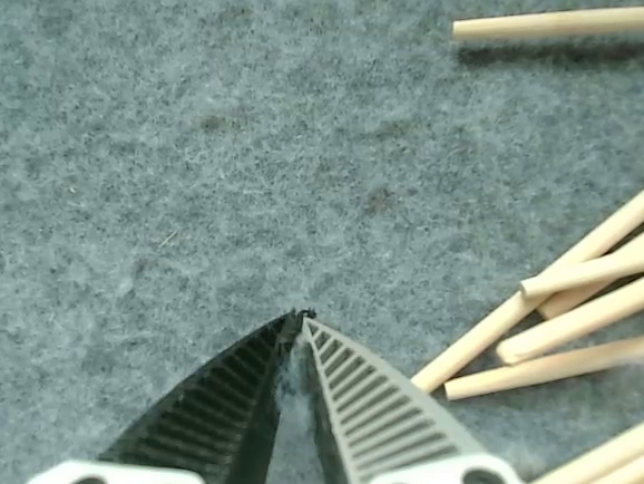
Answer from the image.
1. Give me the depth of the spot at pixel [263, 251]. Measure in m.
~0.134 metres
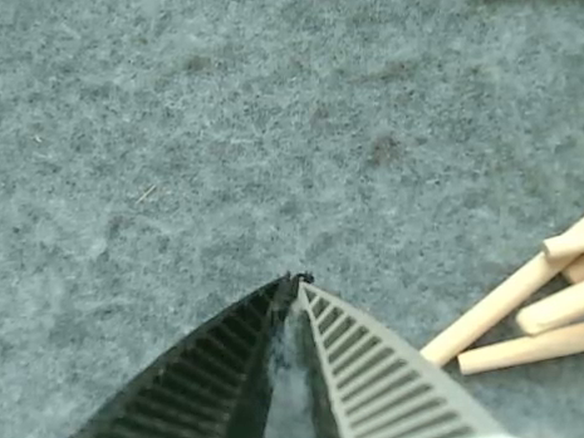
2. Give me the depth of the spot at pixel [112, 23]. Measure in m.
~0.143 metres
